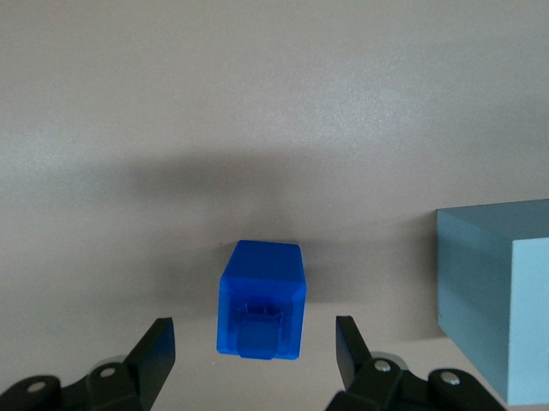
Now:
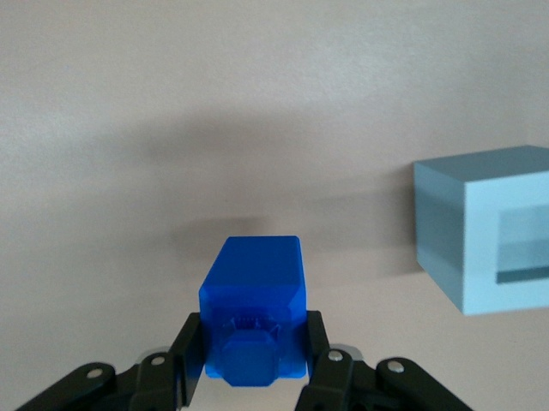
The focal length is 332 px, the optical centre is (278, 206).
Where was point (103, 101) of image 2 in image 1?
[89, 124]
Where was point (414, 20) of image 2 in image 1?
[440, 55]
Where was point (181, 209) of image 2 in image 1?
[168, 250]
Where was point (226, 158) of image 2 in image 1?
[224, 195]
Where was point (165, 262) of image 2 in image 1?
[145, 311]
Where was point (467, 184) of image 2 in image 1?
[513, 241]
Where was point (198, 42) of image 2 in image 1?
[201, 66]
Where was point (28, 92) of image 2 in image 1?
[6, 110]
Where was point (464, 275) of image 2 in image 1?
[509, 353]
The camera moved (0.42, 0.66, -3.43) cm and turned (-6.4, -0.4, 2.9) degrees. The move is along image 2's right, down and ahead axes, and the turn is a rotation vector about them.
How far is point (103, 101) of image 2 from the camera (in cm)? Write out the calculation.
Match in image 1: (89, 124)
Lens distortion: small
Corrected for the turn = (89, 124) rotated by (6.4, 0.4, -2.9) degrees = (81, 94)
Disparity in x = 81 − 103 = -22 px
Pixels from centre = 81 − 278 = -197 px
Depth = (focal length × move right − pixels from centre × move ahead) / disparity = (332 × 0.42 − (-197) × (-3.43)) / (-22) = (139.44 − 675.71) / (-22) = -536.27 / (-22) = 24.4 cm
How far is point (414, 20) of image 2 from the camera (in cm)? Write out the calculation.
Match in image 1: (440, 55)
Lens distortion: small
Corrected for the turn = (440, 55) rotated by (6.4, 0.4, -2.9) degrees = (444, -2)
Disparity in x = 444 − 414 = 30 px
Pixels from centre = 444 − 278 = 166 px
Depth = (focal length × move right − pixels from centre × move ahead) / disparity = (332 × 0.42 − 166 × (-3.43)) / 30 = (139.44 − (-569.38)) / 30 = 708.82 / 30 = 23.6 cm
